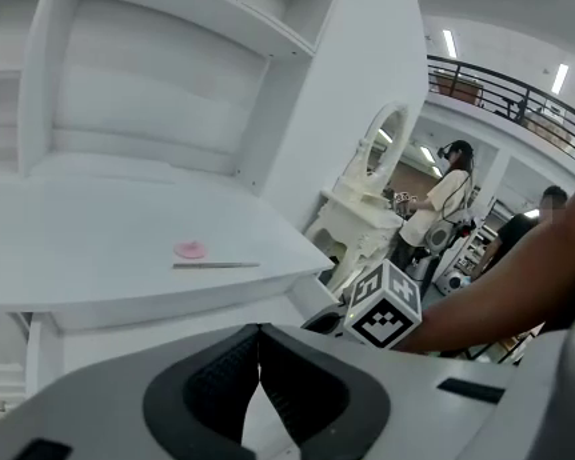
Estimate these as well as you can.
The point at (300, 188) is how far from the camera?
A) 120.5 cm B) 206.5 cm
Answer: A
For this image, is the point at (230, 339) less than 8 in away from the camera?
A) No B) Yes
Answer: B
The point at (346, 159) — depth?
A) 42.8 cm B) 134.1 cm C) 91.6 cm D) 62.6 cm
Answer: B
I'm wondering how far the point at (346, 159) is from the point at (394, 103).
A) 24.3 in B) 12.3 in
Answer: A
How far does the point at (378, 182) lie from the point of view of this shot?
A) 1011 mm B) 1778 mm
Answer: B
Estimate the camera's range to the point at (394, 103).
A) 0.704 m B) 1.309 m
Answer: B
